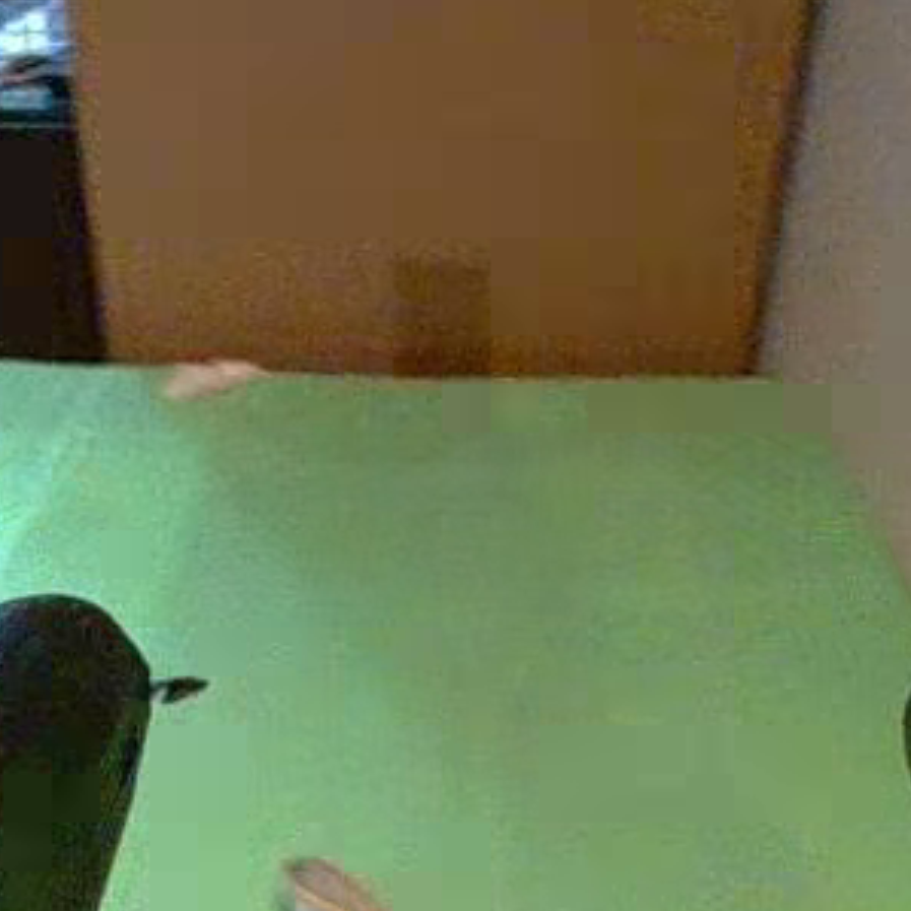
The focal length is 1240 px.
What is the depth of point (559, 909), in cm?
30.8
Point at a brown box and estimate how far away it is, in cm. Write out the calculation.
Location: (315, 150)
Opposite edges: (80, 111), (787, 111)
Span in the image = 787 - 80 = 707 px
Physical span: about 31.5 cm
Depth = focal length * physical span / span in the image = 1240 * 31.5 / 707 = 55.2 cm
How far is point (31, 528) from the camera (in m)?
0.460
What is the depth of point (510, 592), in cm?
43.3
